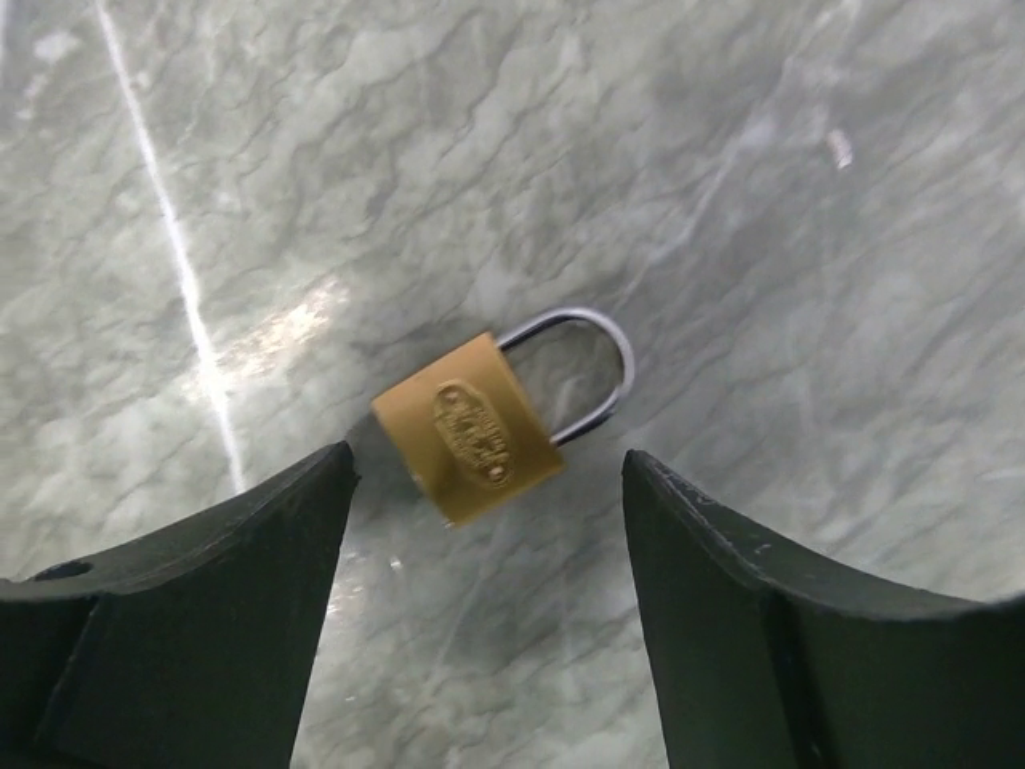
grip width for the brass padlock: 1.4 in
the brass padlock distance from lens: 5.5 in
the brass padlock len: 2.4 in
